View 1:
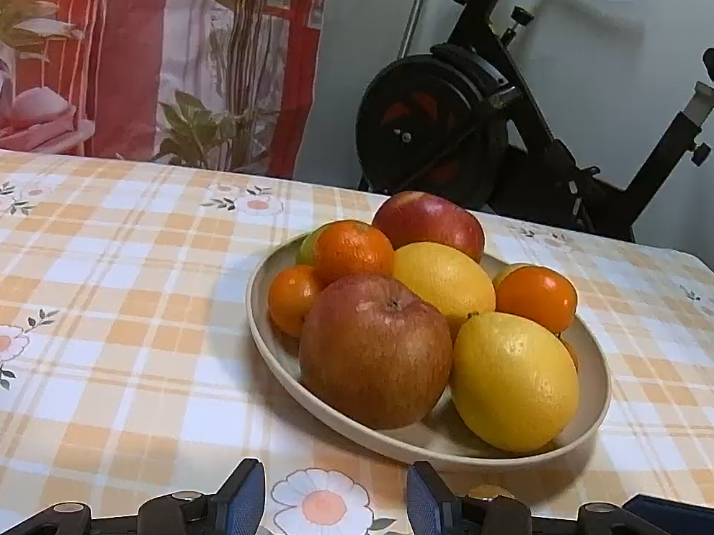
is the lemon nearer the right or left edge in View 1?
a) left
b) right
b
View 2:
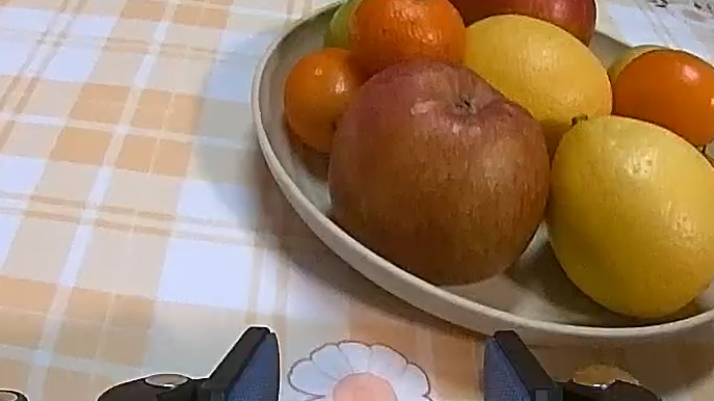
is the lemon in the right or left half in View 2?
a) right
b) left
a
